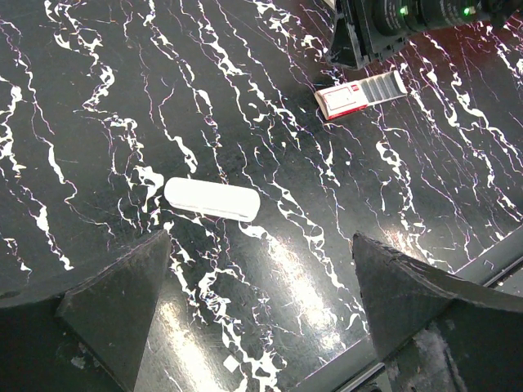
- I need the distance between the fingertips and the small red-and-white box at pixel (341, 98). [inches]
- roughly 13.6 inches
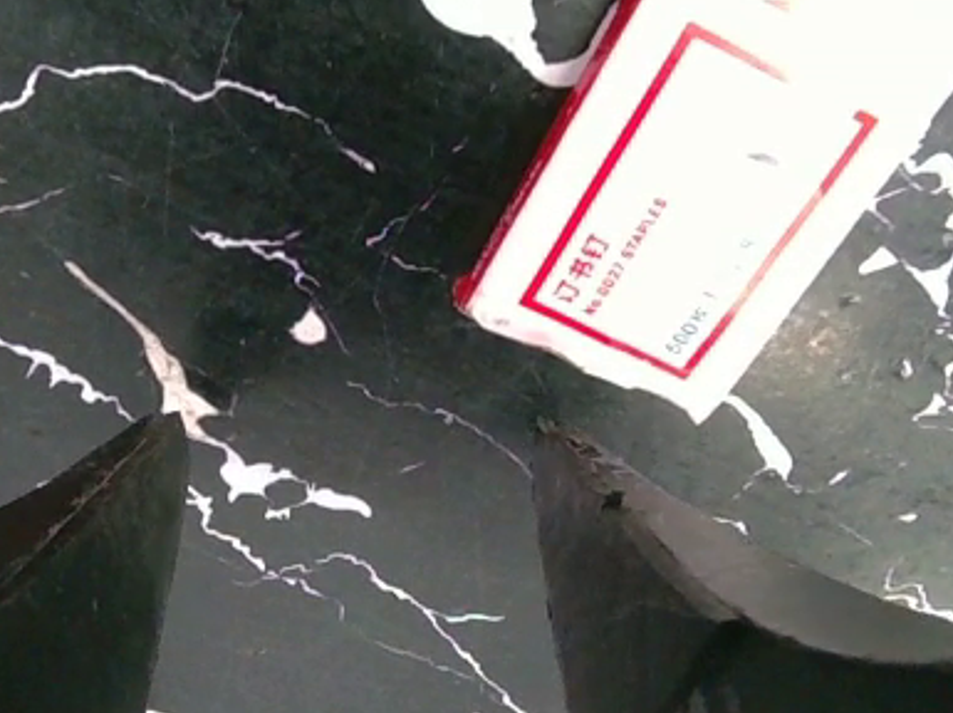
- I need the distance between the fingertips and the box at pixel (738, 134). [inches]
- roughly 2.8 inches
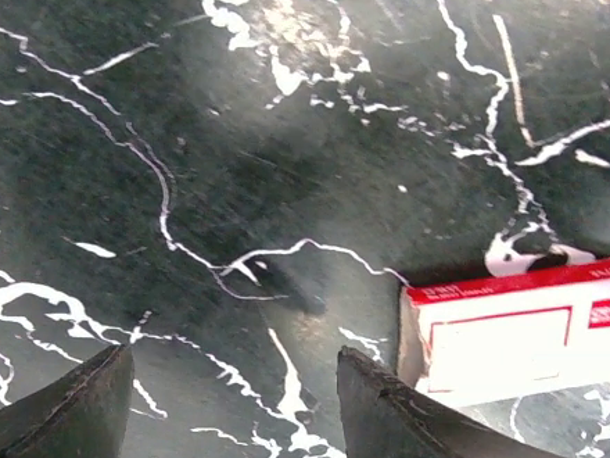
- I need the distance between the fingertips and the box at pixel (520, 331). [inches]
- roughly 3.4 inches
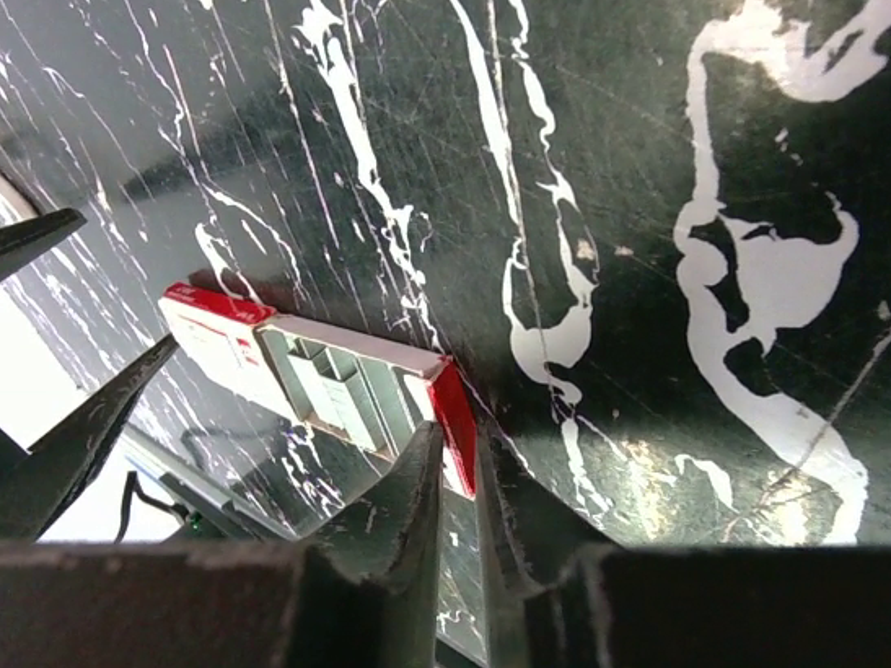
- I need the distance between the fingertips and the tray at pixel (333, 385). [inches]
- roughly 1.9 inches
